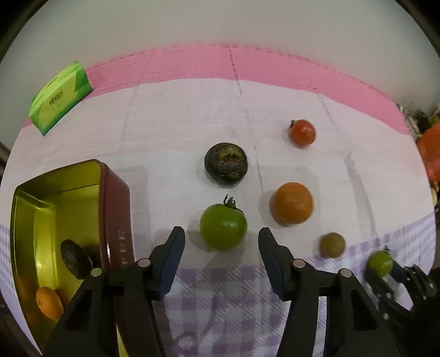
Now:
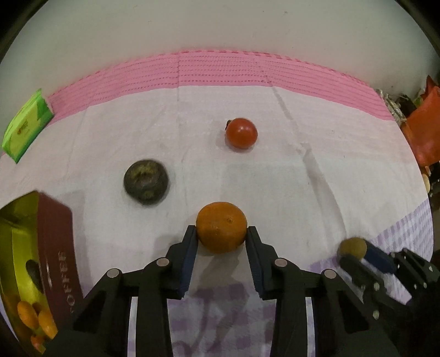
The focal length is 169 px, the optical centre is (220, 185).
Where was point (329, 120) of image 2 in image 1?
[361, 130]
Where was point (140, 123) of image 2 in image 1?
[207, 108]
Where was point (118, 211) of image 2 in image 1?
[193, 189]
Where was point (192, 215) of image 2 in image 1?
[266, 197]
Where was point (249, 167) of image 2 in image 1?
[308, 162]
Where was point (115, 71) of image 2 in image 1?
[164, 54]
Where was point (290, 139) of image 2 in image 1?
[335, 143]
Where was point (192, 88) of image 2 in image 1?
[252, 83]
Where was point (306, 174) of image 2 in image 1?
[347, 173]
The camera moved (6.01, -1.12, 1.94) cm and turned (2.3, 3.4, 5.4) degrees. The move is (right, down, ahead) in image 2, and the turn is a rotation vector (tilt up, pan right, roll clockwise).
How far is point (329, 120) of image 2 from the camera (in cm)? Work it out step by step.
Same point in image 1: (361, 130)
Lens distortion: too large to triangulate
Depth ≈ 21.3 cm
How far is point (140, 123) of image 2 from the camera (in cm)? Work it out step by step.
Same point in image 1: (207, 108)
Lens distortion: too large to triangulate
Depth ≈ 17.6 cm
